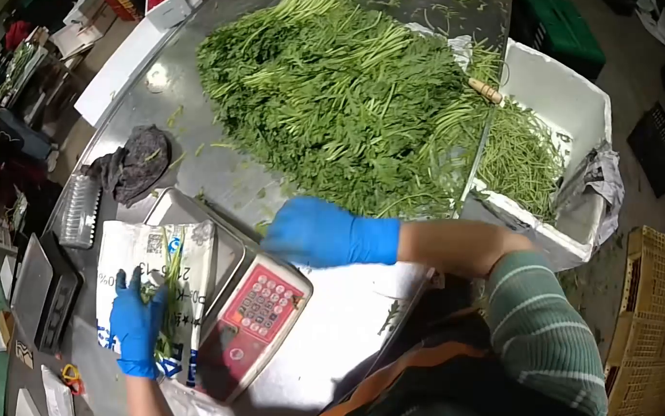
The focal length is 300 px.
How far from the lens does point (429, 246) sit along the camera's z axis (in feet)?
1.016

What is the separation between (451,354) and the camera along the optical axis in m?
0.225

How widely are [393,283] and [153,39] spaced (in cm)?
202.3

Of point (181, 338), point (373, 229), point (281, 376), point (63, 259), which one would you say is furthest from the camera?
point (63, 259)

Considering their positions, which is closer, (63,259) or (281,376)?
(281,376)

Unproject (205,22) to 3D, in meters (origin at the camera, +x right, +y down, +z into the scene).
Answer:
(-0.447, -0.681, 0.856)

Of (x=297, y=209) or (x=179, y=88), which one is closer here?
(x=297, y=209)

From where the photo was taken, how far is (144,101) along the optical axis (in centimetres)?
78.7

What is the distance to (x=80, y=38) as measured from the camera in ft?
8.439

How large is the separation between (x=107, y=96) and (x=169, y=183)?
4.759 feet

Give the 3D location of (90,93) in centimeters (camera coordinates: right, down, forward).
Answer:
(-182.2, -85.6, 156.4)

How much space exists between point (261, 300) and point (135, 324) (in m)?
0.223

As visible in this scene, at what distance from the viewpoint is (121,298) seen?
0.341 metres

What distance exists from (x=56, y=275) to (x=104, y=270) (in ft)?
1.111

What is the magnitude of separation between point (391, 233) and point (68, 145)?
305.4 cm

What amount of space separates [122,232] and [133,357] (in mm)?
312

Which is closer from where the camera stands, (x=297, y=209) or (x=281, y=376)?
(x=297, y=209)

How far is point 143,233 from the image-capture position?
0.499 m

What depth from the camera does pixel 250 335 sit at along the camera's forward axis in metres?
0.473

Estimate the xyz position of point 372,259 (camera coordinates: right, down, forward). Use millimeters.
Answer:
(45, 57, 325)

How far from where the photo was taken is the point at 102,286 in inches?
18.21

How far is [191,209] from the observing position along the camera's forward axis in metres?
0.500

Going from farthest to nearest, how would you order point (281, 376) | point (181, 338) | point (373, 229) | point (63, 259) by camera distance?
point (63, 259)
point (281, 376)
point (181, 338)
point (373, 229)
